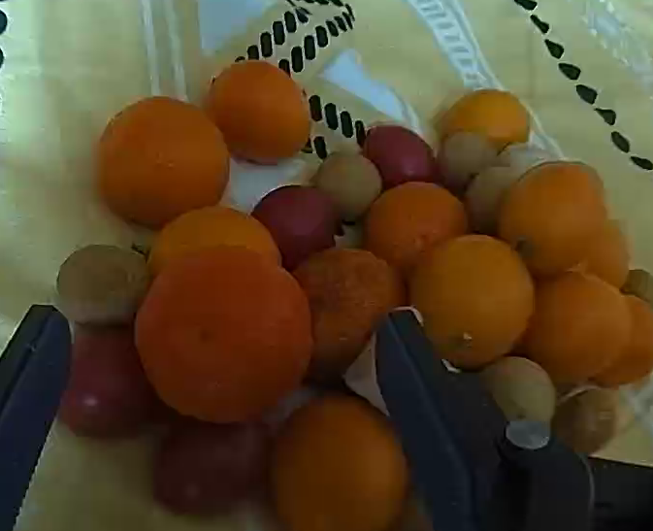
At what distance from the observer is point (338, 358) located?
160 mm

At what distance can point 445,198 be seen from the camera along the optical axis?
195mm

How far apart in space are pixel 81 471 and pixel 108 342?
34mm

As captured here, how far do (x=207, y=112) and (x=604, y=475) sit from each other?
167mm

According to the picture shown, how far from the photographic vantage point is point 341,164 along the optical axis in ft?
0.683

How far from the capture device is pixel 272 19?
0.739ft

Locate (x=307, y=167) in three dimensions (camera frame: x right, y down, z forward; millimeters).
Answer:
(-7, -36, 217)

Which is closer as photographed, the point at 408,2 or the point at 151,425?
the point at 151,425

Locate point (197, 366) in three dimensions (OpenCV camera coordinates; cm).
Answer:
(-2.7, 2.2, 12.4)

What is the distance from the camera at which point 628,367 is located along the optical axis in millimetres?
204

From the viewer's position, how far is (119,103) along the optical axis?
0.628 ft

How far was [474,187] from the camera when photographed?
20.3 cm

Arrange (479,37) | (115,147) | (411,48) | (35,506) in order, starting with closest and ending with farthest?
1. (35,506)
2. (115,147)
3. (411,48)
4. (479,37)

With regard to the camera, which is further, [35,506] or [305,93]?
[305,93]

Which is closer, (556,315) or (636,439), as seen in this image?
(556,315)

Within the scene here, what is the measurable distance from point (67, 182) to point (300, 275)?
76mm

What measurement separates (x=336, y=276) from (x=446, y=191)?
0.178 ft

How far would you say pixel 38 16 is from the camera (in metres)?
0.187

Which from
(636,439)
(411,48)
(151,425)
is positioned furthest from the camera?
(411,48)

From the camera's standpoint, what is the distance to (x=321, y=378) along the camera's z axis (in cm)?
16.0

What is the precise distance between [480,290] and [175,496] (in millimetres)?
93

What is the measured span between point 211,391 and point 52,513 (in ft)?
0.164

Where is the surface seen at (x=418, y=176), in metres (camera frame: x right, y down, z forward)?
(0.034, -0.031, 0.212)
